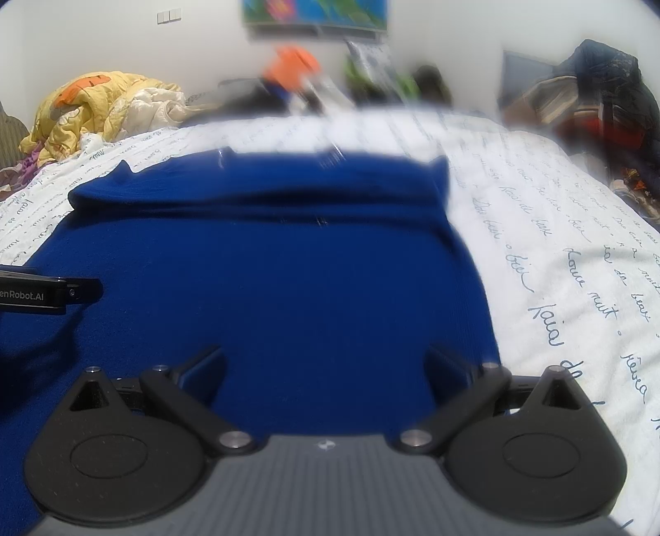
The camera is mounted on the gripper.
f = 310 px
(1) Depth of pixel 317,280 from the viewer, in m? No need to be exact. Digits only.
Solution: 0.20
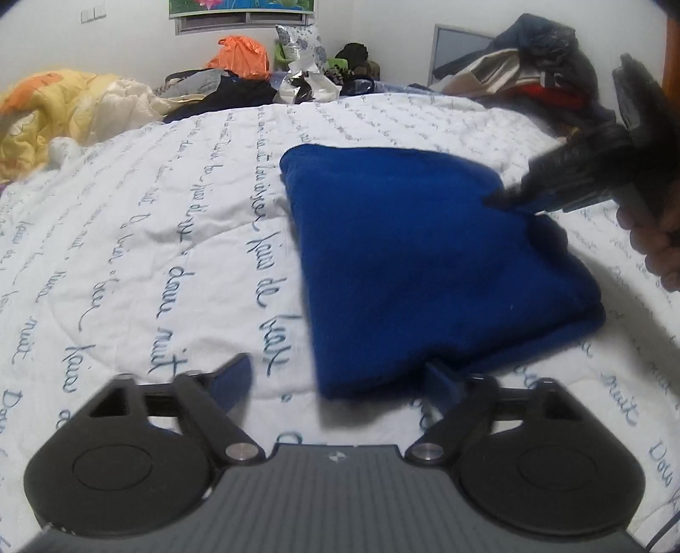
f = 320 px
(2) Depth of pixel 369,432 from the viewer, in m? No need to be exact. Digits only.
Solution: 0.13
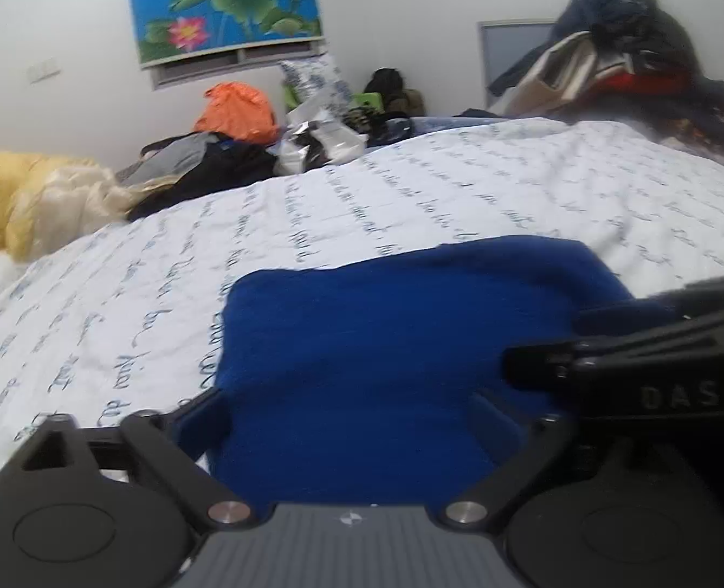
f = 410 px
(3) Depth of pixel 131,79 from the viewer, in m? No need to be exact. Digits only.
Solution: 1.76
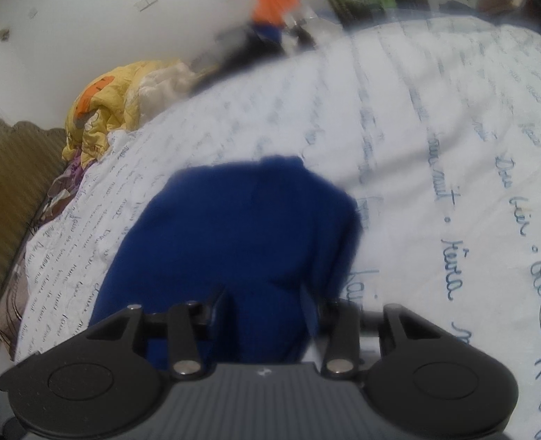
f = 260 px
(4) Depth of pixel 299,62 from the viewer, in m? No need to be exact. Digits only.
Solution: 0.51
